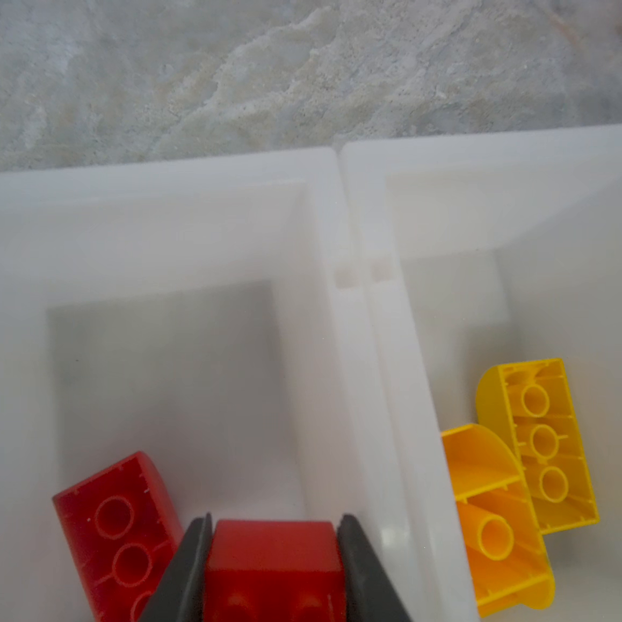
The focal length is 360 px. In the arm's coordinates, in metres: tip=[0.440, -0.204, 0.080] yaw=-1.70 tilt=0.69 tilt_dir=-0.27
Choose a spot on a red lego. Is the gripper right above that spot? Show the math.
Red lego: pixel (273, 564)
Where the gripper would land: (268, 539)
Offset right in the picture ≈ -0.001 m
Offset up in the picture ≈ 0.000 m
Picture right, in the arm's axes = (cos(yaw), sin(yaw)) = (cos(-1.70), sin(-1.70)) = (-0.129, -0.992)
Picture up, in the arm's axes = (-sin(yaw), cos(yaw)) = (0.992, -0.129)
Move = offset right · picture right + offset up · picture up = -0.001 · (-0.129, -0.992) + 0.000 · (0.992, -0.129) = (0.000, 0.001) m
Target = tip + move = (0.440, -0.204) + (0.000, 0.001) = (0.440, -0.203) m
Length of the move = √(0.000² + 0.001²) = 0.001 m
Lined up (within 0.02 m)? 0.001 < 0.02, so yes
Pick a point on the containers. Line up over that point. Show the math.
Containers: pixel (77, 212)
Where the gripper would land: (268, 539)
Offset right in the picture ≈ -0.050 m
Offset up in the picture ≈ 0.077 m
Picture right, in the arm's axes = (cos(yaw), sin(yaw)) = (cos(-1.70), sin(-1.70)) = (-0.129, -0.992)
Picture up, in the arm's axes = (-sin(yaw), cos(yaw)) = (0.992, -0.129)
Move = offset right · picture right + offset up · picture up = -0.050 · (-0.129, -0.992) + 0.077 · (0.992, -0.129) = (0.083, 0.040) m
Target = tip + move = (0.440, -0.204) + (0.083, 0.040) = (0.523, -0.164) m
Length of the move = √(0.083² + 0.040²) = 0.092 m
Already lined up (within 0.02 m)? 0.092 ≥ 0.02, so no
